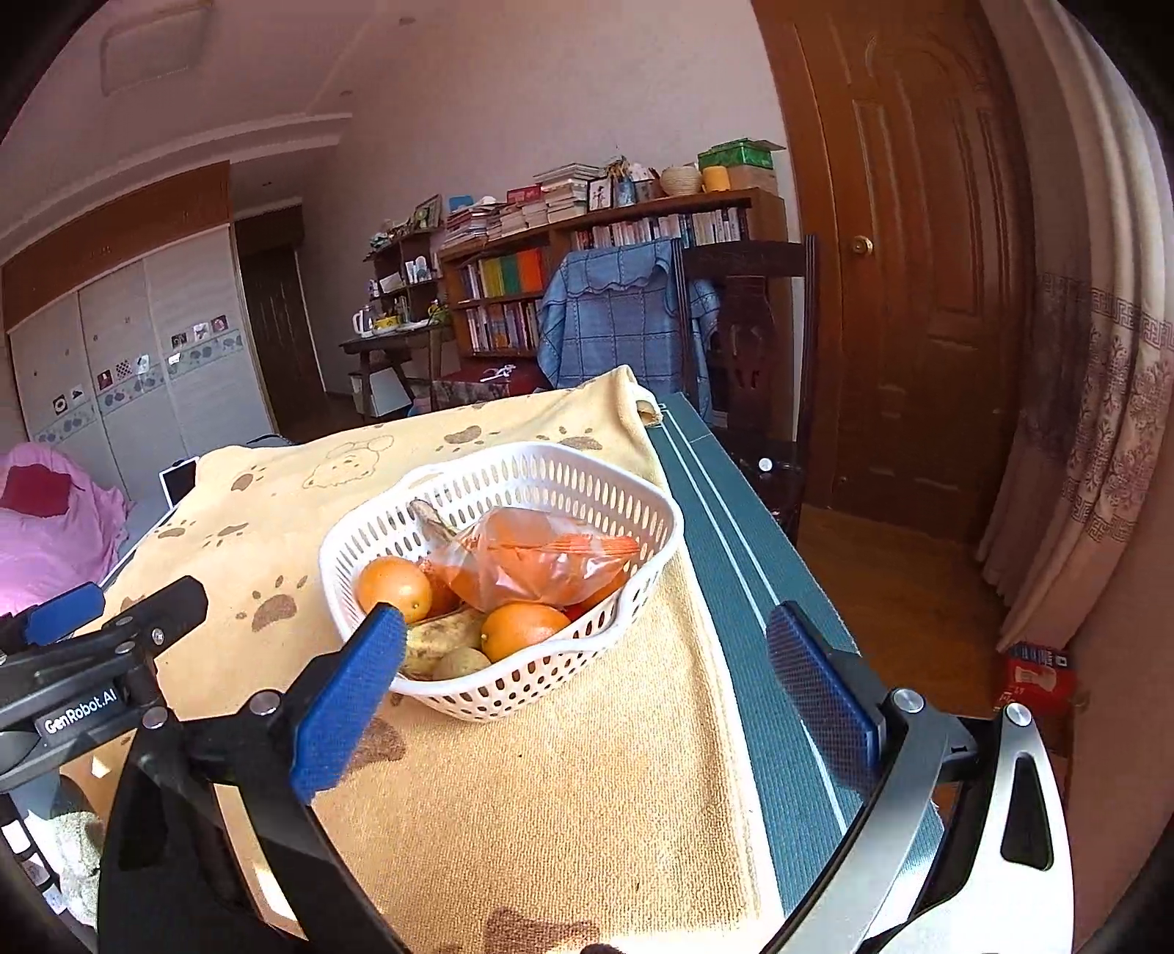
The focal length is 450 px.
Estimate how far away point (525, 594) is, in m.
0.193
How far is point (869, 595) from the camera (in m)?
1.091
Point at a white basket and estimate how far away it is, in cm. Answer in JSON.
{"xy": [536, 475], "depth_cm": 30.5}
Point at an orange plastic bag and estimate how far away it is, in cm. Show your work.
Pixel: (519, 555)
Endpoints: (520, 601), (526, 509)
Size in pixels = sqrt((526 - 520)**2 + (601 - 509)**2) = 92 px
Actual size ~ 4.2 cm
Distance from the camera = focal length * actual size / size in pixels = 450 * 4.2 / 92 = 20.5 cm
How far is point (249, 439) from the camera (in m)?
3.050
